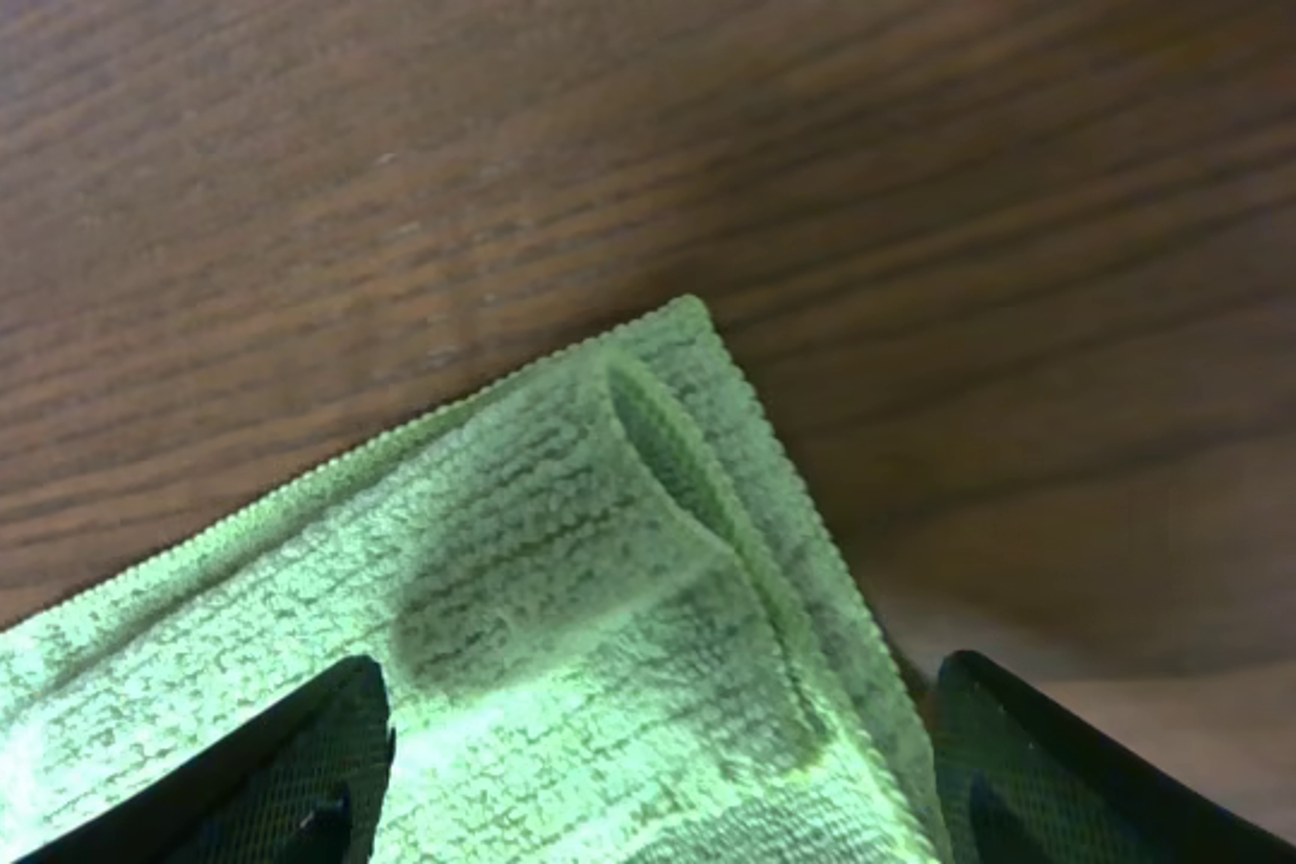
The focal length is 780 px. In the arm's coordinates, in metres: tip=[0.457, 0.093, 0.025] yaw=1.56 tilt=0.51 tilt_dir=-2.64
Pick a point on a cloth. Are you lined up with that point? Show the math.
Cloth: pixel (558, 548)
Going straight down, the gripper lands at: (684, 669)
Gap right in the picture ≈ -0.019 m
Gap up in the picture ≈ 0.017 m
Picture right, in the arm's axes = (cos(yaw), sin(yaw)) = (cos(1.56), sin(1.56)) = (0.011, 1.000)
Picture up, in the arm's axes = (-sin(yaw), cos(yaw)) = (-1.000, 0.011)
Move = gap right · picture right + gap up · picture up = -0.019 · (0.011, 1.000) + 0.017 · (-1.000, 0.011) = (-0.017, -0.019) m
Target = tip + move = (0.457, 0.093) + (-0.017, -0.019) = (0.440, 0.074) m
Length of the move = √((-0.017)² + (-0.019)²) = 0.025 m
Lined up (within 0.02 m)? 0.025 ≥ 0.02, so no
